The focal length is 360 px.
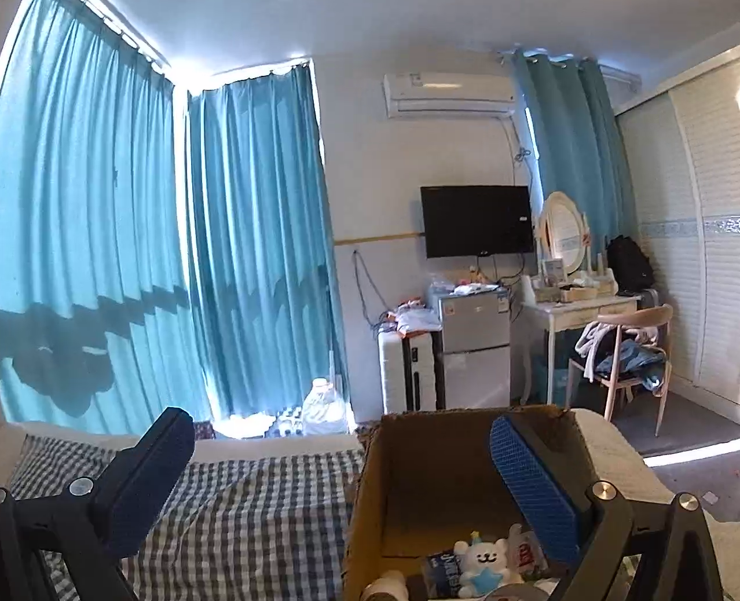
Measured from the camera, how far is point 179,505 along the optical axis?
1.309 feet

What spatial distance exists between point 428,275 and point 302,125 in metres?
1.244

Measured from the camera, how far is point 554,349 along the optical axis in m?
1.779

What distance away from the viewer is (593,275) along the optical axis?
2027 mm

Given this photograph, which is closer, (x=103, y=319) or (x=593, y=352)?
(x=103, y=319)

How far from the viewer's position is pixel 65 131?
0.883m

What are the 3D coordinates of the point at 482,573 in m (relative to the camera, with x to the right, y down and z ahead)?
(0.104, 0.236, 0.235)

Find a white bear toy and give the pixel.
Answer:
[483,560]

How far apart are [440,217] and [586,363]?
1.150 metres

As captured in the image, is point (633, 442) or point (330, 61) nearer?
point (633, 442)

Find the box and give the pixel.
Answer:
[431,476]

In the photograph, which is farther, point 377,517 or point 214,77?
point 214,77

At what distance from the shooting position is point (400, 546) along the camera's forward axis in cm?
34.4

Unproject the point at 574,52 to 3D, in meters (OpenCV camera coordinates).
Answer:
(1.593, -1.865, 1.894)

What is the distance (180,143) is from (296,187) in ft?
2.836

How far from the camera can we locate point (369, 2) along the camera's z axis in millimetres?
1462

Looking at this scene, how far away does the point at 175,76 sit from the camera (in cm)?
178.5

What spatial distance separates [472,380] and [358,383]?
0.733 meters

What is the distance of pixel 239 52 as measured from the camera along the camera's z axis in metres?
1.786
